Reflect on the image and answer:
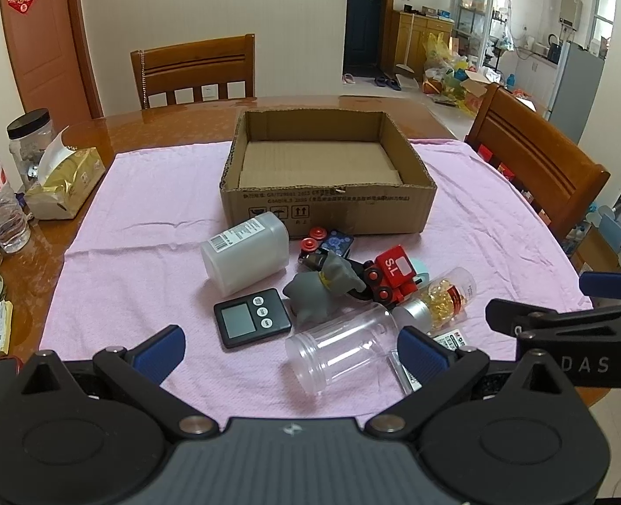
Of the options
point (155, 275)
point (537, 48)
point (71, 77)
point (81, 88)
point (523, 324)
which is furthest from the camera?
point (537, 48)

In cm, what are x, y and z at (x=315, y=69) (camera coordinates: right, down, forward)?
(5.3, -127.9, 203.4)

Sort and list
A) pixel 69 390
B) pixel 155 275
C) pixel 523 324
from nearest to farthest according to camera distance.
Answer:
pixel 69 390 → pixel 523 324 → pixel 155 275

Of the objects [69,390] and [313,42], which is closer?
[69,390]

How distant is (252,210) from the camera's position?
360mm

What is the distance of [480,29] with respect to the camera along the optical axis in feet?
9.624

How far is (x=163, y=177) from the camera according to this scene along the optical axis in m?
0.485

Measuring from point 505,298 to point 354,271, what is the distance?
0.206 meters

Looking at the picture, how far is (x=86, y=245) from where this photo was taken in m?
0.371

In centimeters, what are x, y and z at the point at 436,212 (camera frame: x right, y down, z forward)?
(18.5, -5.8, 45.2)

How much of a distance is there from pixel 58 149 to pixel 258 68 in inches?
74.18

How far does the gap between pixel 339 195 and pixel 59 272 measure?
375 millimetres

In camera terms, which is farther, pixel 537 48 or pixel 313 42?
pixel 537 48

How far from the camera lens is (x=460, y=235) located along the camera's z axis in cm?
42.2

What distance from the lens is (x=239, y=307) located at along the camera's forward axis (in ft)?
1.047

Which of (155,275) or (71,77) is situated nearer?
(155,275)

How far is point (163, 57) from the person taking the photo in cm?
78.9

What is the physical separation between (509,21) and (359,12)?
220.3cm

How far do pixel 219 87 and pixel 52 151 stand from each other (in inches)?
25.50

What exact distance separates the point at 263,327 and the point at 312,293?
0.190ft

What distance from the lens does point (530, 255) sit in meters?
0.401

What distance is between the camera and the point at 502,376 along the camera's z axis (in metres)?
0.082

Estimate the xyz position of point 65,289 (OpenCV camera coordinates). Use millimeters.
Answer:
(-303, 47, 320)
